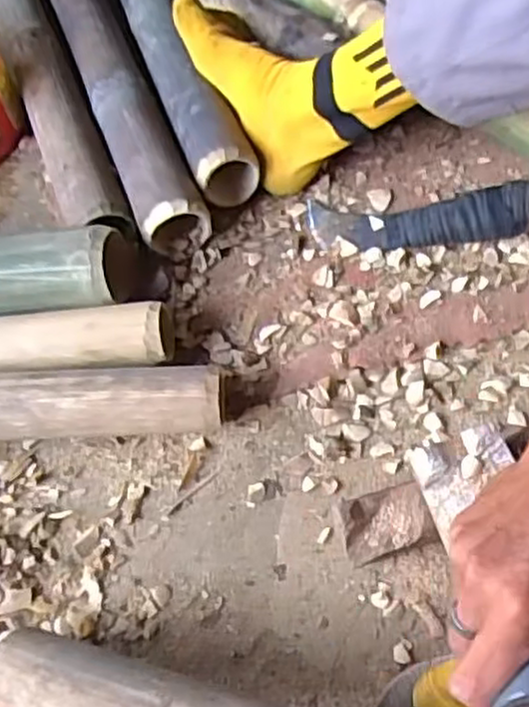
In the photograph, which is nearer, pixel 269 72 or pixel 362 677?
pixel 362 677

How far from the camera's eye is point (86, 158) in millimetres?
674

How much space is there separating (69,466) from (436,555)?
0.293 meters

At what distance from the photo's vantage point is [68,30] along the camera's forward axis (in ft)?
2.595

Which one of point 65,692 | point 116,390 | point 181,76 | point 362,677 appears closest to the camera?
point 65,692

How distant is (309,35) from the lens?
2.279 feet

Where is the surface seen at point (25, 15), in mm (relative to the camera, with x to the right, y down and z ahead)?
(-252, -358, 791)

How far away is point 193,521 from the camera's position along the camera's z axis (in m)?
0.554

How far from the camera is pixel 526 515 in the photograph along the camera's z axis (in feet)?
1.057

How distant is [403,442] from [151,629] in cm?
22.9

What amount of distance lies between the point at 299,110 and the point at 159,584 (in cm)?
39.7

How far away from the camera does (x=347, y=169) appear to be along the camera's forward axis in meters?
0.684

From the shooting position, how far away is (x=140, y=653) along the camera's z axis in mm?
509

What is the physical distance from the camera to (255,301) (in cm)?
62.8

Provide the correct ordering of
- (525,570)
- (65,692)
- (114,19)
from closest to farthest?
(525,570)
(65,692)
(114,19)

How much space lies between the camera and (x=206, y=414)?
1.796 feet

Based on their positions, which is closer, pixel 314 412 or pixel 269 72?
pixel 314 412

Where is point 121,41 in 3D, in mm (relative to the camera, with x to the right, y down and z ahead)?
(-148, -325, 772)

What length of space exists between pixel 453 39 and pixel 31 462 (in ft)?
1.465

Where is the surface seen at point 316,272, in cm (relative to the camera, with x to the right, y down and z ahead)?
(4.6, -7.1, 63.3)

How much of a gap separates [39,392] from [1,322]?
0.085 meters

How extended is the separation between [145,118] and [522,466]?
497 millimetres

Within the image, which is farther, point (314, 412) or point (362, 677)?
point (314, 412)
